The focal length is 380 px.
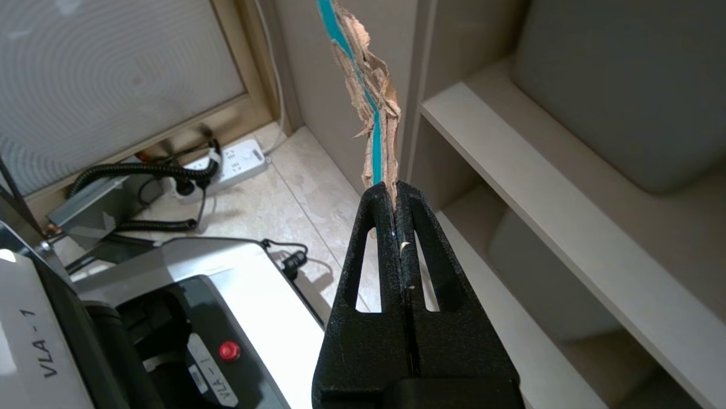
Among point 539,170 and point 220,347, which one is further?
point 220,347

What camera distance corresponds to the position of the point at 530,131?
0.467 m

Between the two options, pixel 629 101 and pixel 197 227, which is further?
pixel 197 227

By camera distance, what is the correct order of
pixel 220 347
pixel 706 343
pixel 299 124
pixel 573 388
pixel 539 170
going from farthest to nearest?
pixel 299 124 > pixel 573 388 > pixel 220 347 > pixel 539 170 > pixel 706 343

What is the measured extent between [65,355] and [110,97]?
0.671m

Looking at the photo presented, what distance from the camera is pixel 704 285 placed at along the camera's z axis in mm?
371

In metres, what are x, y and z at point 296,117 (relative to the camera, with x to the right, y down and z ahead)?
(-0.175, -0.228, 1.015)

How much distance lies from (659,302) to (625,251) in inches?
2.15

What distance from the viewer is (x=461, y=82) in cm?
49.6

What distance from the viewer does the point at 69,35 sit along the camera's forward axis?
2.165ft

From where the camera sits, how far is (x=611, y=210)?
0.413 metres

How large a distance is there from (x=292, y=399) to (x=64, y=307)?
0.983 ft

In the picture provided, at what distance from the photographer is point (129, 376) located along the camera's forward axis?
36.7 centimetres

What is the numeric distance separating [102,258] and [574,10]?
0.750 meters

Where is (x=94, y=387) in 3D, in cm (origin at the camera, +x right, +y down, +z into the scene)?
(-20.4, 13.9, 28.7)

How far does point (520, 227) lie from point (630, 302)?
266 millimetres

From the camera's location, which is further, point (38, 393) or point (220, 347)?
point (220, 347)

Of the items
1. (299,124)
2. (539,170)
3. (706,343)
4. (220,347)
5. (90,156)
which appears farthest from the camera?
(299,124)

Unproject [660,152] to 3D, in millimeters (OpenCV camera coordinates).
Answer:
(287, -50, 371)

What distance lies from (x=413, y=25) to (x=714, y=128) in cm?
27.4

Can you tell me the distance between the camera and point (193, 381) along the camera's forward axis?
21.20 inches

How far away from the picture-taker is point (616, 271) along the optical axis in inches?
15.02

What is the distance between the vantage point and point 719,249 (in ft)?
1.273
